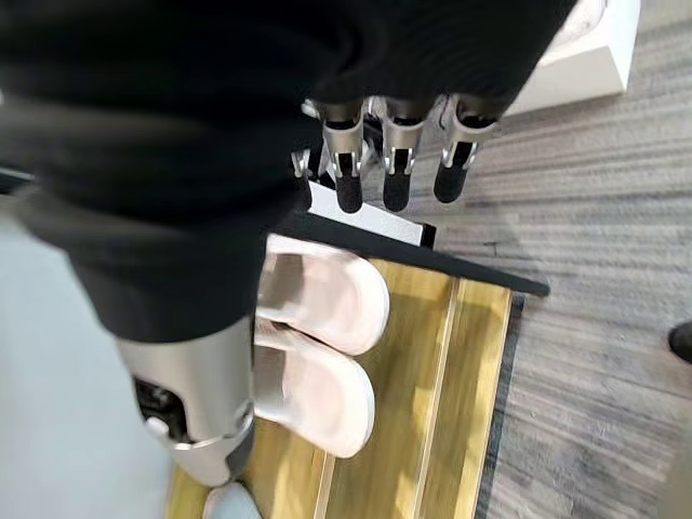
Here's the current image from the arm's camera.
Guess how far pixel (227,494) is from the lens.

Around 41.2 cm.

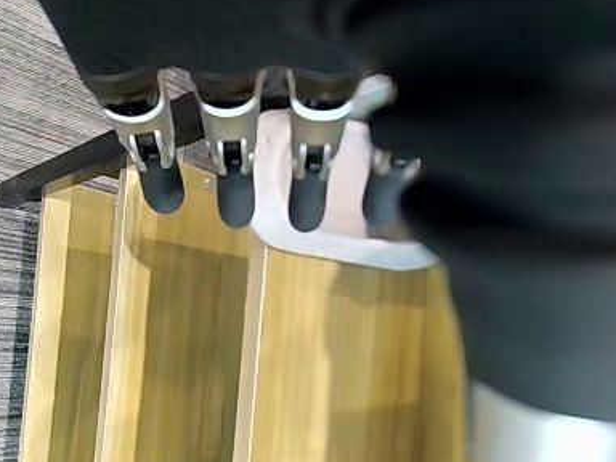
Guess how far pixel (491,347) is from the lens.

Around 7.2 cm.

